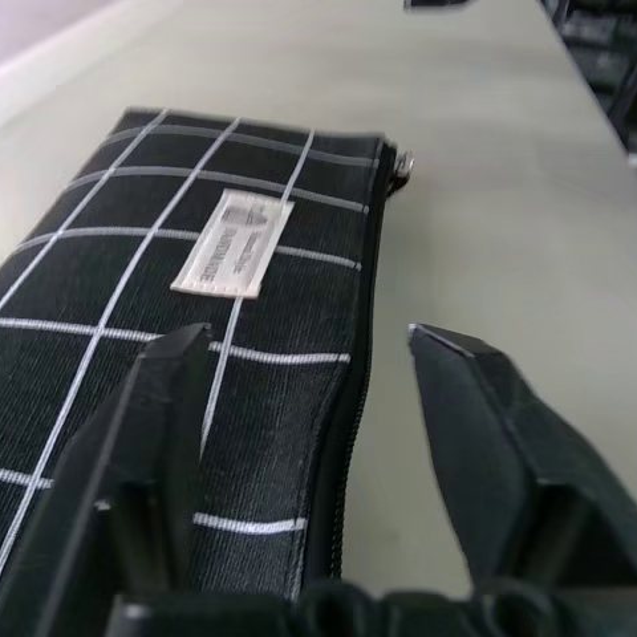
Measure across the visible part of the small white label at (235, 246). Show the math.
Actual size ≈ 2.5 cm
Edges: (200, 233), (268, 260)
Size in pixels = √((268 - 200)² + (260 - 233)²) = 73 px
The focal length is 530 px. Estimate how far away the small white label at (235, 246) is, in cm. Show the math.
Distance = focal length · actual size / size in pixels = 530 · 2.5 / 73 = 18.2 cm
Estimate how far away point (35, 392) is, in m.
0.146
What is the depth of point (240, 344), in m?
0.154
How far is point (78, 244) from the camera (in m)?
0.173
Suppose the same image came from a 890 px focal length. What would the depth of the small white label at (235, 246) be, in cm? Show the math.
Distance = focal length · actual size / size in pixels = 890 · 2.5 / 73 = 30.5 cm
